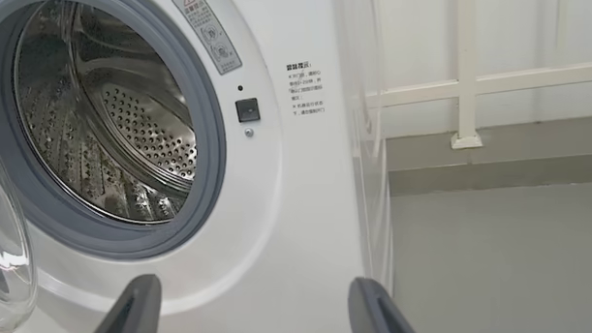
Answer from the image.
Say the depth of the surface at (x=461, y=94). (in feet) -> 4.0 ft
Tell me the distance between the camera and the surface at (x=252, y=75). (in feet) -> 1.4 ft
Distance, the surface at (x=528, y=60) to the surface at (x=553, y=140)? (in feet) -> 0.7 ft
For the surface at (x=198, y=32) and the surface at (x=473, y=172), which is farther from the camera? -> the surface at (x=473, y=172)
The surface at (x=553, y=111) is how far from the camera? (in feet) -> 4.3 ft
Measure the surface at (x=461, y=94) to the surface at (x=252, y=75), straight line. (in feet) -> 2.9 ft
Under 2 ft from the camera, the surface at (x=528, y=60)? True or false? -> false
